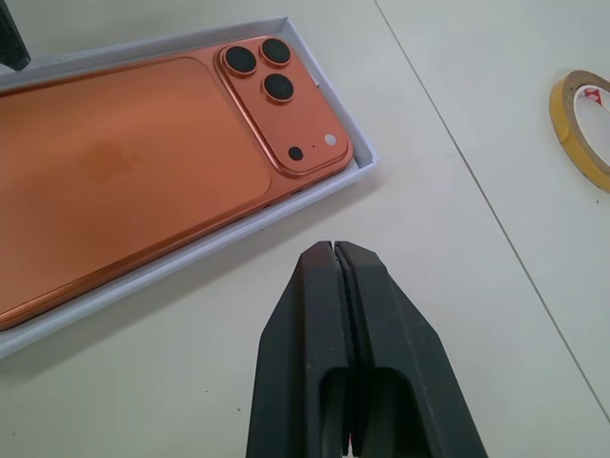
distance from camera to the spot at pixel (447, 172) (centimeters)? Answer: 23.5 cm.
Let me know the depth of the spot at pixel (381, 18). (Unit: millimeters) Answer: 268 mm.
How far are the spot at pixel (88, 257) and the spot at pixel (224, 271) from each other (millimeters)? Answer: 53 mm.
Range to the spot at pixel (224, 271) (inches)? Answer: 6.4 in.
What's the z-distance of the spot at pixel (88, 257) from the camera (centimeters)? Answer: 13.8 cm.
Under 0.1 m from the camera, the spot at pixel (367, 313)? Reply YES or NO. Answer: YES.
